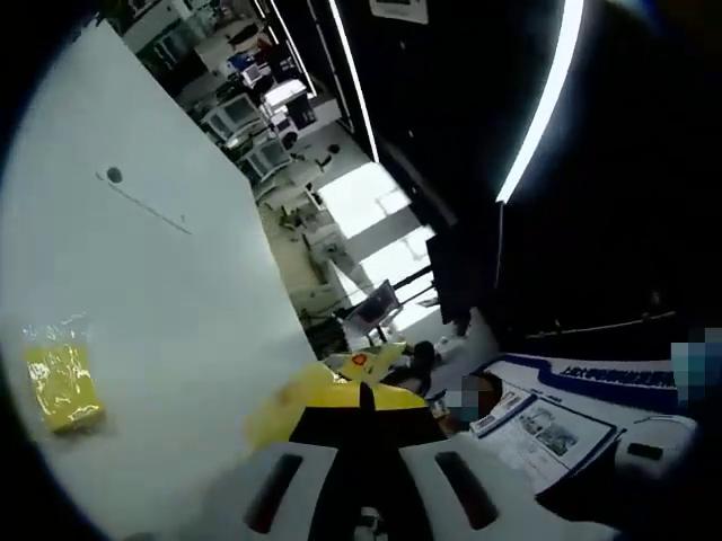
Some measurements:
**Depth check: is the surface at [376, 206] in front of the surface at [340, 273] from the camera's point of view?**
no

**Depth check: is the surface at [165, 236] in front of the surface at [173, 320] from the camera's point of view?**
no

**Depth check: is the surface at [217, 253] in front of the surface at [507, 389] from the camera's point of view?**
yes

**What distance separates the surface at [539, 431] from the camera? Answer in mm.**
That's 1193mm.

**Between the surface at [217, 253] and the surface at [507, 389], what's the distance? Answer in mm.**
Around 3316mm.

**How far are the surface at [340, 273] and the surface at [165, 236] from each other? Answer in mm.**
2126mm or so.

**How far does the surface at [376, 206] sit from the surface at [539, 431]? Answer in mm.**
It comes to 5126mm.

